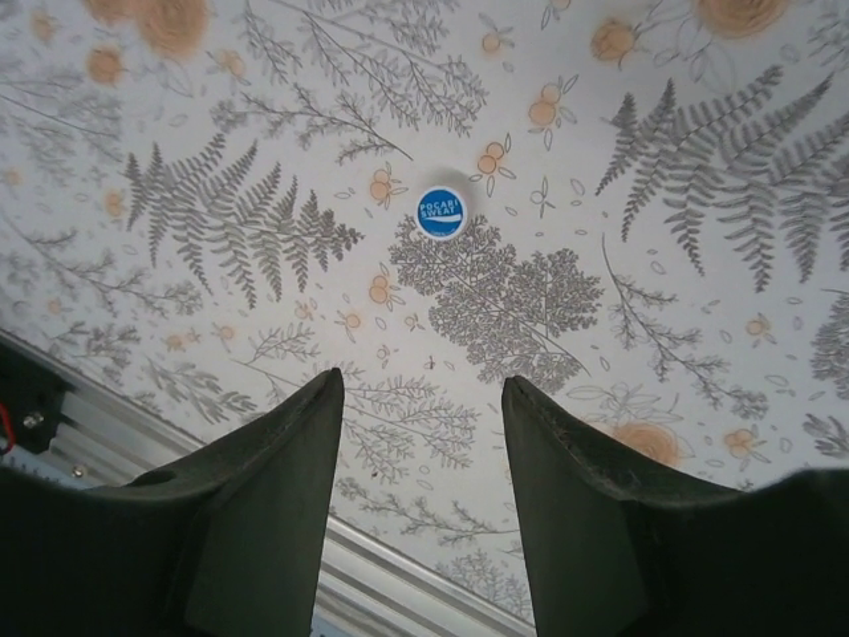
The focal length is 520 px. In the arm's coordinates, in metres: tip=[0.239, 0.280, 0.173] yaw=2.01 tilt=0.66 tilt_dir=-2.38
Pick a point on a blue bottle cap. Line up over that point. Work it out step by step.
Blue bottle cap: pixel (441, 212)
Spot straight below the gripper: (491, 286)
Error right in the image: about -0.025 m
Error up in the image: about 0.041 m
Image right, in the arm's axes = (cos(yaw), sin(yaw)) = (cos(2.01), sin(2.01)) = (-0.425, 0.905)
Image up, in the arm's axes = (-sin(yaw), cos(yaw)) = (-0.905, -0.425)
Move = error right * image right + error up * image up = -0.025 * (-0.425, 0.905) + 0.041 * (-0.905, -0.425) = (-0.026, -0.040) m
Goal = tip + move = (0.239, 0.280) + (-0.026, -0.040) = (0.213, 0.240) m
Length of the move = sqrt((-0.026)^2 + (-0.040)^2) = 0.048 m
Lined up before moving (within 0.02 m)? 0.048 >= 0.02, so no
